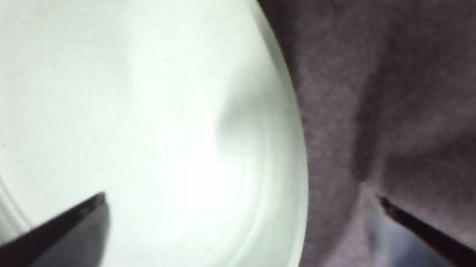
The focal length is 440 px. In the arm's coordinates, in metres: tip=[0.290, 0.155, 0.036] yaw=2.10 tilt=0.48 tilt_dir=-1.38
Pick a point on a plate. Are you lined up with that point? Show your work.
Plate: pixel (102, 55)
Going straight down, the gripper lands at: (265, 181)
Gap right in the picture ≈ -0.069 m
Gap up in the picture ≈ 0.041 m
Picture right, in the arm's axes = (cos(yaw), sin(yaw)) = (cos(2.10), sin(2.10)) = (-0.505, 0.863)
Picture up, in the arm's axes = (-sin(yaw), cos(yaw)) = (-0.863, -0.505)
Move = gap right · picture right + gap up · picture up = -0.069 · (-0.505, 0.863) + 0.041 · (-0.863, -0.505) = (-0.001, -0.080) m
Target = tip + move = (0.290, 0.155) + (-0.001, -0.080) = (0.289, 0.075) m
Length of the move = √((-0.001)² + (-0.080)²) = 0.080 m
Lined up (within 0.02 m)? 0.080 ≥ 0.02, so no
